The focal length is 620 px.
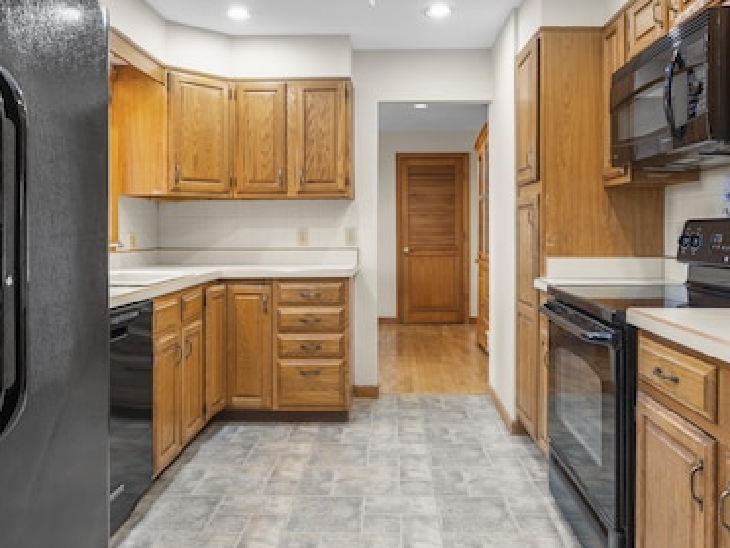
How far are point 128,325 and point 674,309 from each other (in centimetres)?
189

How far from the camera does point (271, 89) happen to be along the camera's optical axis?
400 centimetres

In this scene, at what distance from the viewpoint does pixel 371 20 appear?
369cm

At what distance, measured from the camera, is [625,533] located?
6.18ft

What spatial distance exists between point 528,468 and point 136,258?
2599 millimetres

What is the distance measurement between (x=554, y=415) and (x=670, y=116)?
4.12 ft

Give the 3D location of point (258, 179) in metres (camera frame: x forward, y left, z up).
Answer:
(4.04, 0.69, 0.62)

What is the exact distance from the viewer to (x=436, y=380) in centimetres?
488

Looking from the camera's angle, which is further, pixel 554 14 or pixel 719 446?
pixel 554 14

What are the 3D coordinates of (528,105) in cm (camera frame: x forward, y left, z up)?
(310, -83, 86)

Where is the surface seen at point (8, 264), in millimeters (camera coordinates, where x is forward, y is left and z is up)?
(1143, 638, 20)

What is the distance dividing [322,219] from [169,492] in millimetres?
2075

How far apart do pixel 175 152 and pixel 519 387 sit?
243 cm

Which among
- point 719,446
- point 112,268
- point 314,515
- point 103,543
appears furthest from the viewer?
point 112,268

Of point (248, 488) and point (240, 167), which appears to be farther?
point (240, 167)

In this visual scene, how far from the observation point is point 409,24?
376 cm

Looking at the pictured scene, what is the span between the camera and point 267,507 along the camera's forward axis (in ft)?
8.66

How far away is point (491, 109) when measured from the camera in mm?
4307

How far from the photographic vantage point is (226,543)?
92.6 inches

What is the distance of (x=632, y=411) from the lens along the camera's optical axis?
1832 mm

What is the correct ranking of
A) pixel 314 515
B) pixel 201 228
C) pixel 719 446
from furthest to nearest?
pixel 201 228
pixel 314 515
pixel 719 446

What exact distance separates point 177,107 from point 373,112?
132 centimetres

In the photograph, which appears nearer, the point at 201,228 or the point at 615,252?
the point at 615,252
